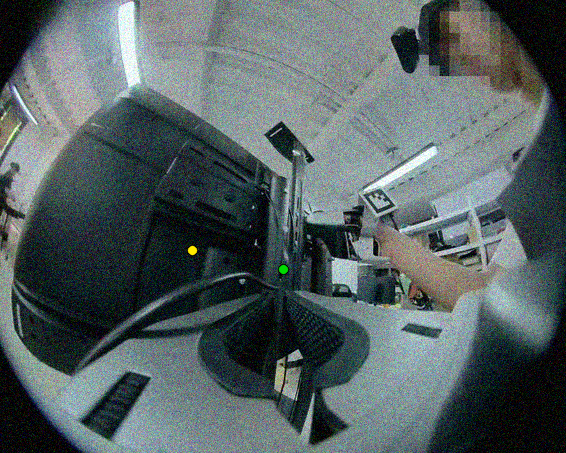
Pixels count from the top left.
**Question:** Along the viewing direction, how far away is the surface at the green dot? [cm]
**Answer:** Approximately 25.1 centimetres.

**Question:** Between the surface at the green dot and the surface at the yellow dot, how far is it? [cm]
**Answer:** Just about 19.3 centimetres.

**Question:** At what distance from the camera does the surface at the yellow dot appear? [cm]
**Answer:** The camera is 24.8 centimetres from the surface at the yellow dot.

